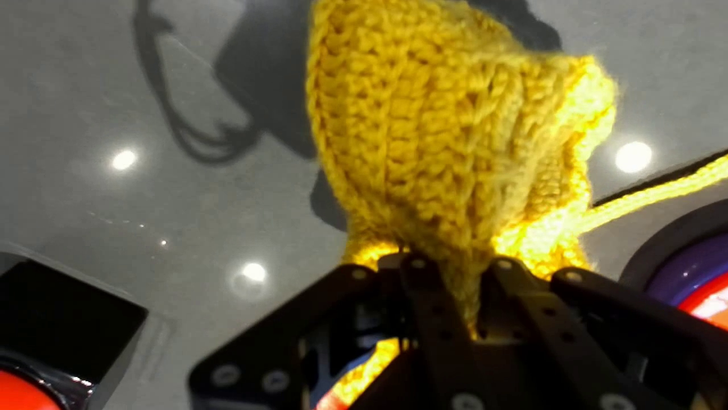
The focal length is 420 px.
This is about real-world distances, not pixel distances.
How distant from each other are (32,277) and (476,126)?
1.197ft

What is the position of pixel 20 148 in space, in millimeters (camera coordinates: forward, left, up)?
(286, 236, 39)

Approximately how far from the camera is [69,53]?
251mm

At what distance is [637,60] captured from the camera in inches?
9.00

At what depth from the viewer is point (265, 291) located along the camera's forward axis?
1.093 feet

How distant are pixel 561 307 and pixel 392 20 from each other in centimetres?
9.9

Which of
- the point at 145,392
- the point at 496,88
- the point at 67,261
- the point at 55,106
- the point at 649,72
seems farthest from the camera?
the point at 145,392

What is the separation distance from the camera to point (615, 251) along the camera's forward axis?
29.2cm

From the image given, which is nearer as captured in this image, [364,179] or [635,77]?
[364,179]

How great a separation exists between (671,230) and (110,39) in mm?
375

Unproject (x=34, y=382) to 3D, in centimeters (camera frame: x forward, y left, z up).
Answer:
(27.7, 21.9, -11.8)

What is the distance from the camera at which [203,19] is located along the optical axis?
9.25 inches

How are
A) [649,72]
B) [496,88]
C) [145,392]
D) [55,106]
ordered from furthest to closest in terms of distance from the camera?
[145,392] > [55,106] > [649,72] > [496,88]

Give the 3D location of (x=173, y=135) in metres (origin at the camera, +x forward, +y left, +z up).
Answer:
(0.272, 0.125, 0.045)

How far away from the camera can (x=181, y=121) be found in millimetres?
267

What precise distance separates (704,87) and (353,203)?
22.1 cm

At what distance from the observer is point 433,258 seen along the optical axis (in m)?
0.13

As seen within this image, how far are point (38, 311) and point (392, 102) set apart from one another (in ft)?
1.07

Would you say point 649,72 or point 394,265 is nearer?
point 394,265

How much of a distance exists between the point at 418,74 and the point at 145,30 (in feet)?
0.62

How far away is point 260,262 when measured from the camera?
0.32 metres

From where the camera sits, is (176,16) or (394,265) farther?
(176,16)

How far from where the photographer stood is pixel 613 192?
0.27m
